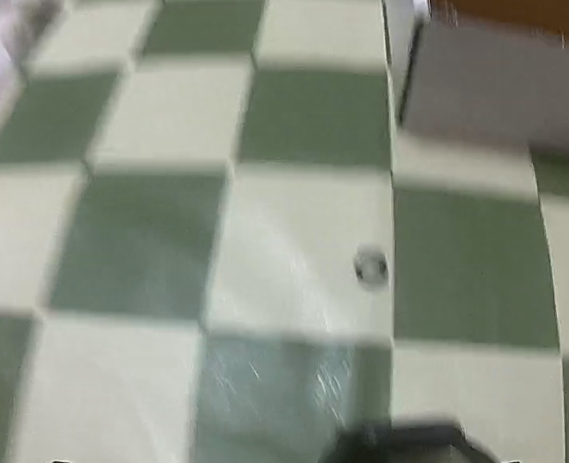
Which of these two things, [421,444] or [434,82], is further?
[434,82]

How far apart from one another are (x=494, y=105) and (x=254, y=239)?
13.2 cm

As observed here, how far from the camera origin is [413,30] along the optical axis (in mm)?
194

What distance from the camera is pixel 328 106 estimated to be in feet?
0.827

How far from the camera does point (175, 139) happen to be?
0.797 ft

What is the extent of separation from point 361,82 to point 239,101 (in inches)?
2.63

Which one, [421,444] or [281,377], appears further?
[281,377]

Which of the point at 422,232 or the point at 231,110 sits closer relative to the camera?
the point at 422,232

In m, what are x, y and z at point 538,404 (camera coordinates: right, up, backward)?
(0.104, -0.066, -0.171)

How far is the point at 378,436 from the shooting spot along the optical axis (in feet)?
0.519

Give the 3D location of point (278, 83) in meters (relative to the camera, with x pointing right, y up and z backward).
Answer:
(-0.003, 0.082, -0.262)

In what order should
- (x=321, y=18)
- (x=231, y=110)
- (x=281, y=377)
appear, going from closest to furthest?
1. (x=281, y=377)
2. (x=231, y=110)
3. (x=321, y=18)

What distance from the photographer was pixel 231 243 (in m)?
0.211

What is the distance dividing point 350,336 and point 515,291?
0.077 meters

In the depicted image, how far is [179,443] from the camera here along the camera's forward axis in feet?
0.549

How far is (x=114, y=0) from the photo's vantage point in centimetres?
32.2

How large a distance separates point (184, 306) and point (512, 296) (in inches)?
5.50

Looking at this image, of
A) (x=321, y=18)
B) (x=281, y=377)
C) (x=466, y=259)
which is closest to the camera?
(x=281, y=377)

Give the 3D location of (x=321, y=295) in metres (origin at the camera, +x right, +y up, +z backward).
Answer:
(0.015, -0.026, -0.197)

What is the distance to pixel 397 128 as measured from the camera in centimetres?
24.4

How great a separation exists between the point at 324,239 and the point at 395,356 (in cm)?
5.9

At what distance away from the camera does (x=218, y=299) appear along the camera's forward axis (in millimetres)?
197

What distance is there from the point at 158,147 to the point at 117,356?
4.24 inches
